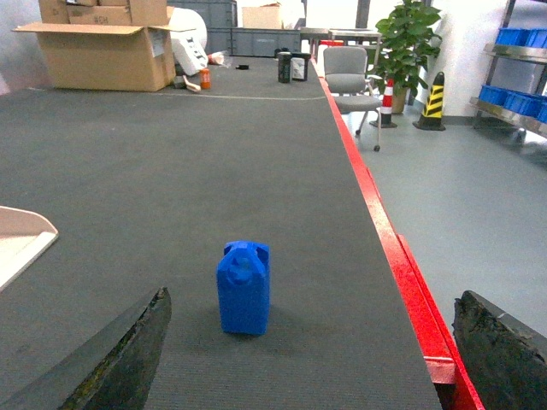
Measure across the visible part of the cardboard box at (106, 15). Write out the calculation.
Real size ≈ 25.5 cm
Endpoints: (68, 14), (130, 16)
Size in pixels = √((130 − 68)² + (16 − 14)²) = 62 px
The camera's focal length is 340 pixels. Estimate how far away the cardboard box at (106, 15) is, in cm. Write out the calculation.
Distance = focal length × real size / size in pixels = 340 × 25.5 / 62 = 139.8 cm
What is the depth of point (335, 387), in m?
0.302
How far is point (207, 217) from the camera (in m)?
0.567
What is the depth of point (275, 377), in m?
0.309
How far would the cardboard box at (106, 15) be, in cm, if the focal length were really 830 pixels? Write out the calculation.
Distance = focal length × real size / size in pixels = 830 × 25.5 / 62 = 341.4 cm
